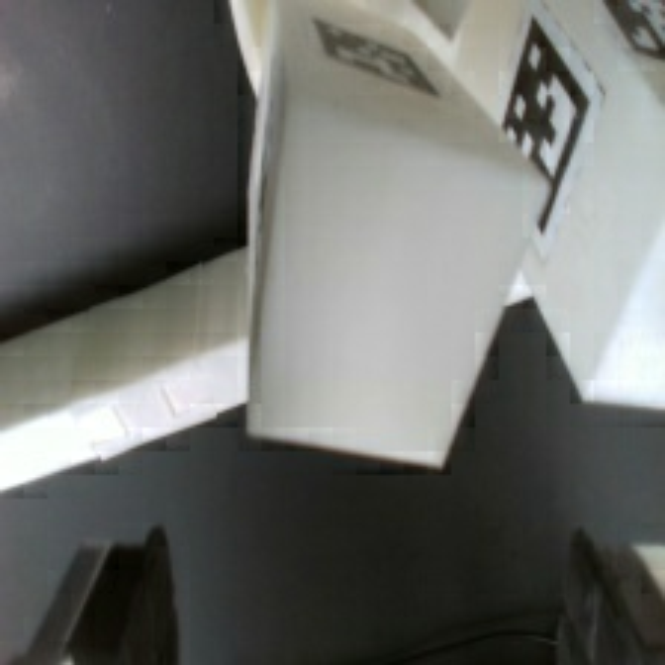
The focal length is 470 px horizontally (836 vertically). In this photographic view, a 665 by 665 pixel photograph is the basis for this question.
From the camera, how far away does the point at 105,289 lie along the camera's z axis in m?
0.200

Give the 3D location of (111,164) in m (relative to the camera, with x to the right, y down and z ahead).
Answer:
(-0.085, -0.034, 0.177)

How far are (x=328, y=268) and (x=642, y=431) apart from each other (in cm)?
28.6

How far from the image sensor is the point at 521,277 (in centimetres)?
17.3

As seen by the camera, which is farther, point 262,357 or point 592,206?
point 592,206

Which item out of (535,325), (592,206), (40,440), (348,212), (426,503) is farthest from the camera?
(426,503)

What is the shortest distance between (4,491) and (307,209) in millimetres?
266

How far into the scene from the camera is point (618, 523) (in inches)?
12.81

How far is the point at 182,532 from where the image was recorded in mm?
283

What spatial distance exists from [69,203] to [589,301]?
179 millimetres

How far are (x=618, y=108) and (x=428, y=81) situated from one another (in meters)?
0.036

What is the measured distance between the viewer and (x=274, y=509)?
0.923 feet

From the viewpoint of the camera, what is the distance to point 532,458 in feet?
0.925

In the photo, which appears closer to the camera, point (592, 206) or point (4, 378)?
point (592, 206)

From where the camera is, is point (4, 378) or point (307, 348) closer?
point (307, 348)

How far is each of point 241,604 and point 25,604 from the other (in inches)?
5.42

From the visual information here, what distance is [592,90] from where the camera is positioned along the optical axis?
92 millimetres

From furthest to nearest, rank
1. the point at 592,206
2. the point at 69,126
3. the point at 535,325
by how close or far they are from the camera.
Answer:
1. the point at 535,325
2. the point at 69,126
3. the point at 592,206

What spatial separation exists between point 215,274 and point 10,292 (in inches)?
3.44

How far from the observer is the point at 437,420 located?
0.266 feet

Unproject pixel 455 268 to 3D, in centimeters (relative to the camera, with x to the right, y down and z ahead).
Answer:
(1.7, -0.5, 6.7)

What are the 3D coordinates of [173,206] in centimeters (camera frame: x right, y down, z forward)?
(-6.5, -2.7, 18.6)

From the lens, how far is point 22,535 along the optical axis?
0.889 feet
